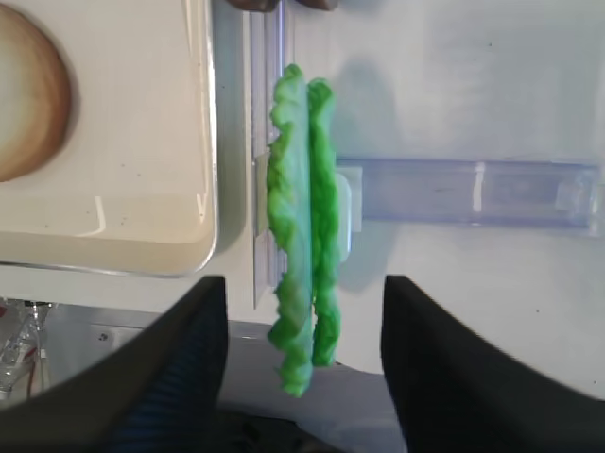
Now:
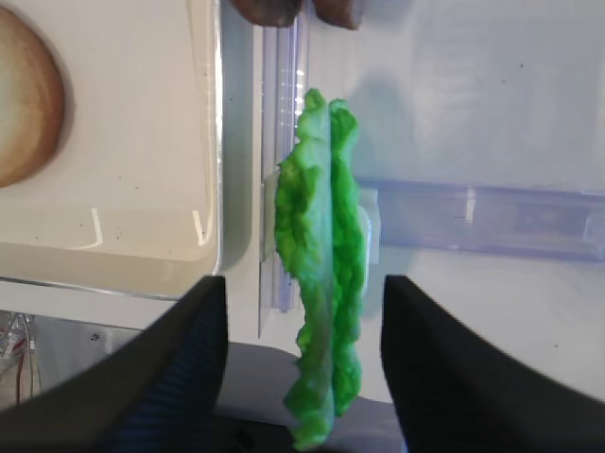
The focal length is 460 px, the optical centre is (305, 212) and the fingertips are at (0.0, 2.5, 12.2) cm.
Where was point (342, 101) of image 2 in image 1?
[323, 79]
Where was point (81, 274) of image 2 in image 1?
[87, 256]
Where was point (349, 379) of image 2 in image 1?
[328, 323]
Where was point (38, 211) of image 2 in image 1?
[46, 201]
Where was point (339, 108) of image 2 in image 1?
[318, 82]
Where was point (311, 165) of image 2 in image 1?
[286, 121]
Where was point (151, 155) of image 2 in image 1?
[151, 142]
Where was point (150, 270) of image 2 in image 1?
[153, 252]
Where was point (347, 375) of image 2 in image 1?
[326, 318]
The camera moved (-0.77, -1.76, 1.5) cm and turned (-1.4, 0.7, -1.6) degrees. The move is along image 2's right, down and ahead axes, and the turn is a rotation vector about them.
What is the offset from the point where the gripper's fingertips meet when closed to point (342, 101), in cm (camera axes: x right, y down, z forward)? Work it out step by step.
In image 1: (323, 79)
Lens distortion: small
Corrected for the turn = (323, 79) rotated by (1.4, -0.7, 1.6) degrees = (321, 67)
Disparity in y = 67 - 101 = -34 px
Pixels from centre = 67 - 212 = -145 px
Depth = (focal length · move down - pixels from centre · move ahead) / disparity = (460 · (-1.76) - (-145) · 1.5) / (-34) = (-809.6 - (-217.5)) / (-34) = -592.1 / (-34) = 17.4 cm
Right of the camera = (x - centre x) · depth / focal length = (342 - 305) · 17.4 / 460 = 1.4 cm
Down from the camera = (y - centre y) · depth / focal length = (101 - 212) · 17.4 / 460 = -4.2 cm
From the fingertips = (right, down, depth) - fingertips = (1.4, -4.2, 17.4) - (0.0, 2.5, 12.2) = (1.4, -6.7, 5.2) cm
Between the fingers? no
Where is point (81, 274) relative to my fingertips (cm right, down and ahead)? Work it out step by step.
In image 1: (87, 256)
Lens distortion: small
Corrected for the turn = (87, 256) rotated by (1.4, -0.7, 1.6) degrees = (80, 239)
Disparity in y = 239 - 274 = -35 px
Pixels from centre = 239 - 212 = 27 px
Depth = (focal length · move down - pixels from centre · move ahead) / disparity = (460 · (-1.76) - 27 · 1.5) / (-35) = (-809.6 - 40.5) / (-35) = -850.1 / (-35) = 24.3 cm
Right of the camera ≈ -11.7 cm
Down from the camera ≈ 3.2 cm
From the fingertips = (right, down, depth) - fingertips = (-11.7, 3.2, 24.3) - (0.0, 2.5, 12.2) = (-11.7, 0.7, 12.1) cm
Between the fingers? no
